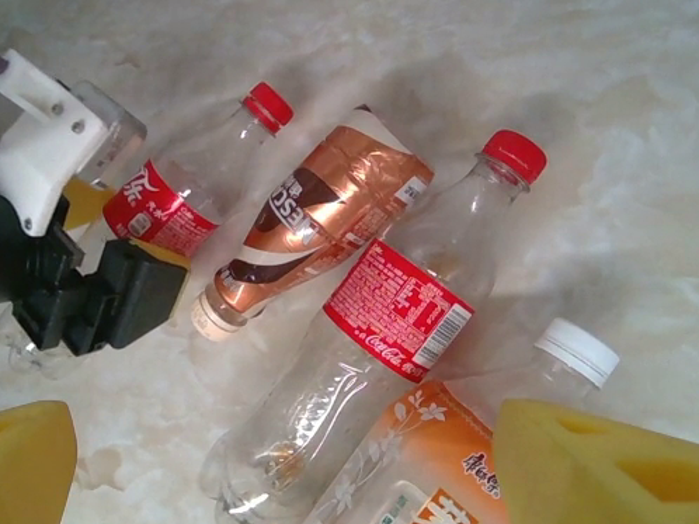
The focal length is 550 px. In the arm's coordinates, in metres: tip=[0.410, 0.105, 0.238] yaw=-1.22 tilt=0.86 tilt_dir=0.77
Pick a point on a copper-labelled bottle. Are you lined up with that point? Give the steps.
Copper-labelled bottle: at (316, 221)
Where the gripper would land if it went straight down: (441, 408)
Error right in the picture ≈ -0.057 m
Error up in the picture ≈ 0.092 m
Picture right, in the arm's axes = (cos(yaw), sin(yaw)) = (cos(-1.22), sin(-1.22)) = (0.344, -0.939)
Picture up, in the arm's axes = (-sin(yaw), cos(yaw)) = (0.939, 0.344)
Move = error right × picture right + error up × picture up = -0.057 × (0.344, -0.939) + 0.092 × (0.939, 0.344) = (0.067, 0.085) m
New position = tip + move = (0.410, 0.105) + (0.067, 0.085) = (0.477, 0.190) m
Length of the move = √(0.067² + 0.085²) = 0.108 m
Lined up (within 0.02 m)? 0.108 ≥ 0.02, so no
